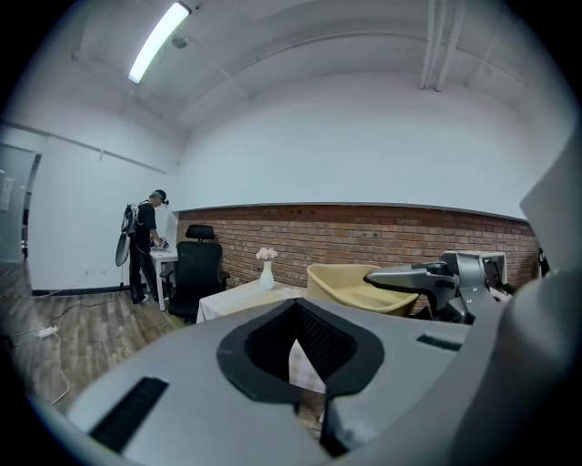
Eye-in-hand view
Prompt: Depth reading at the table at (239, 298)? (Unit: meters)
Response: The depth is 0.76 m.

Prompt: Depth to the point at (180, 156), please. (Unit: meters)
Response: Its depth is about 2.19 m.

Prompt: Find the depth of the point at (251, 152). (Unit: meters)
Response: Approximately 1.38 m.

